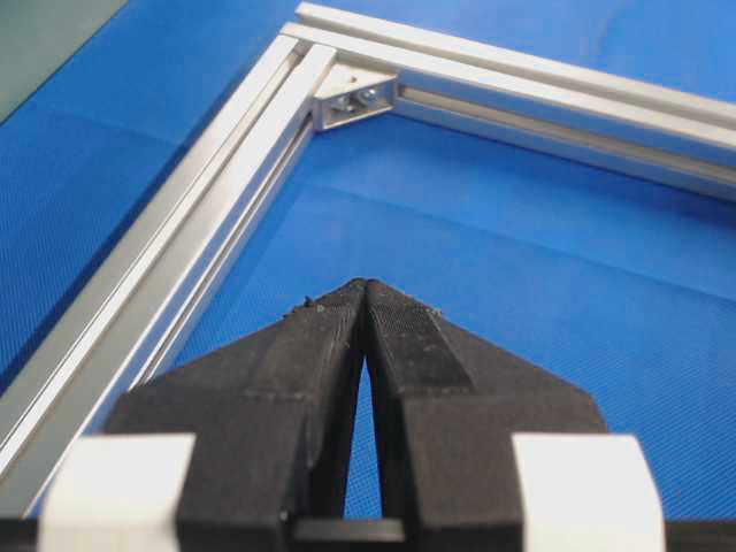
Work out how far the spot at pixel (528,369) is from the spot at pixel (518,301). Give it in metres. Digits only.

0.193

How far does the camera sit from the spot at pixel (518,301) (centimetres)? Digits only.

27.5

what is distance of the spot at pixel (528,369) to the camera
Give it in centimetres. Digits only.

8.7

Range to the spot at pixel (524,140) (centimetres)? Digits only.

32.3

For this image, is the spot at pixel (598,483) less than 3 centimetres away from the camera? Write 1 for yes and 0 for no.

0

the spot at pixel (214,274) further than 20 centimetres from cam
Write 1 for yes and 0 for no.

1

